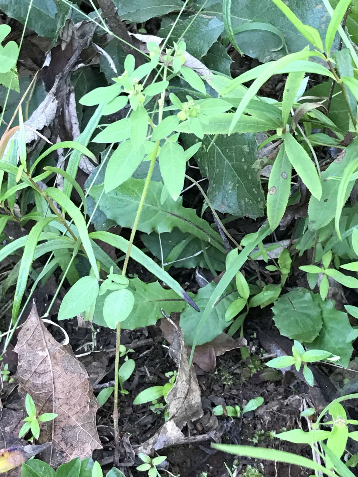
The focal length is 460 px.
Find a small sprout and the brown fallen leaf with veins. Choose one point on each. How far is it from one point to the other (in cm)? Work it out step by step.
Small sprout: at (34, 419), depth ≈ 33.6 cm
Brown fallen leaf with veins: at (56, 391), depth ≈ 35.6 cm
Difference in the image plane ≈ 1.8 cm
Depth difference = 35.6 − 33.6 = 2.0 cm
Straight-line distance = √(difference in the image plane² + depth difference²) = √(1.8² + 2.0²) = 2.7 cm
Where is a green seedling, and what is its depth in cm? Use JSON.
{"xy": [301, 359], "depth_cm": 31.3}
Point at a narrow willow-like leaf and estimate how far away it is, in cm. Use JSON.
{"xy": [229, 278], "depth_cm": 34.1}
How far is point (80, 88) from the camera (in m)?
0.439
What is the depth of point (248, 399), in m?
0.364
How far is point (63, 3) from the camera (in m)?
0.410
